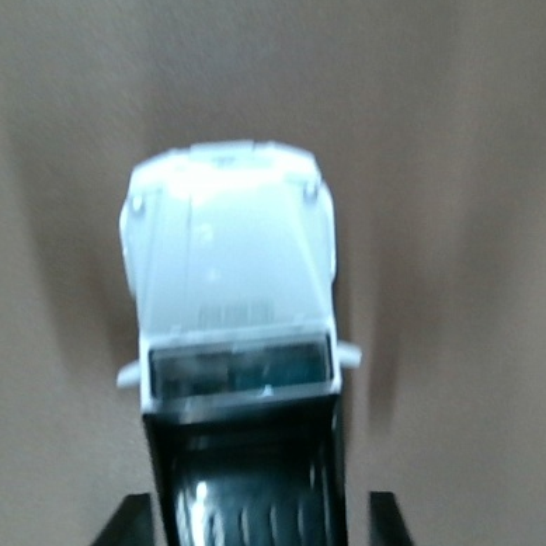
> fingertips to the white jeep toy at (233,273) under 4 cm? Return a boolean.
false
